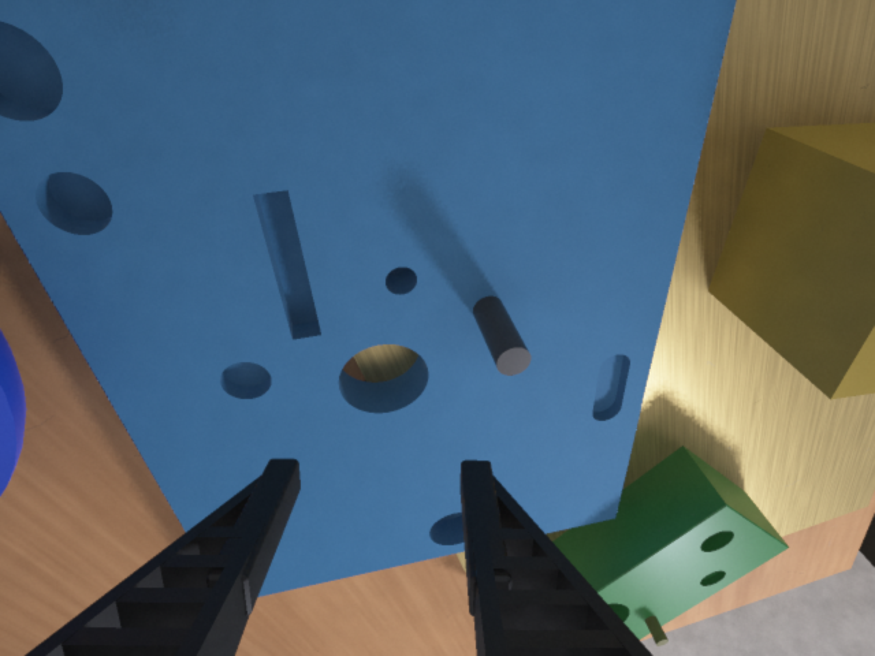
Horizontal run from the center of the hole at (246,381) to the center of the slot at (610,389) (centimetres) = 10.9
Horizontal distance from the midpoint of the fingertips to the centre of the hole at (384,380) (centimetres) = 1.6
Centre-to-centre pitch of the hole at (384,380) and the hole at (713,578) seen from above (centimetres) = 17.9
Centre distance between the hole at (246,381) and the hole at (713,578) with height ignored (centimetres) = 21.0
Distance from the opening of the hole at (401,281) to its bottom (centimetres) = 1.1
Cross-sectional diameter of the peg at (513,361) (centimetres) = 0.8
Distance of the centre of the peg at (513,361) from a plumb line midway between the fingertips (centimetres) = 3.4
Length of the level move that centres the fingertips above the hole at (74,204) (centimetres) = 6.8
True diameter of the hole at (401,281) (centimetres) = 0.8
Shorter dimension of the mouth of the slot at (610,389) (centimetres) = 1.0
